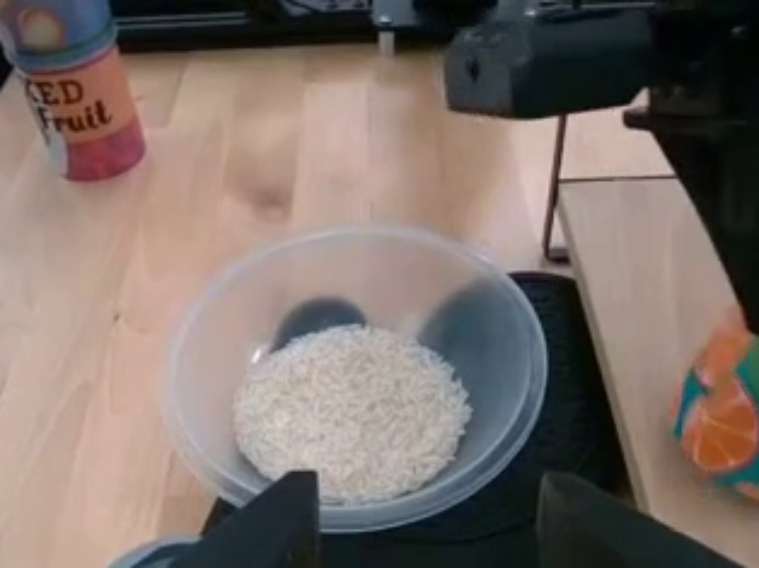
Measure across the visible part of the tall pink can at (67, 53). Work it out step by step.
Actual size: about 6.0 cm
Edge pixels: (19, 72), (113, 36)
Size in pixels = sqrt((113 - 19)^2 + (72 - 36)^2) = 101 px
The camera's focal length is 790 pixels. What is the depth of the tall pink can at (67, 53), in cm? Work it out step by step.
Distance from the camera = focal length * actual size / size in pixels = 790 * 6.0 / 101 = 46.9 cm
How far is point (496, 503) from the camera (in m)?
0.326
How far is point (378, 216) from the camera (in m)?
0.476
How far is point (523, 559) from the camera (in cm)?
31.0
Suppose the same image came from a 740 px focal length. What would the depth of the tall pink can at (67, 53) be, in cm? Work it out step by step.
Distance from the camera = focal length * actual size / size in pixels = 740 * 6.0 / 101 = 44.0 cm
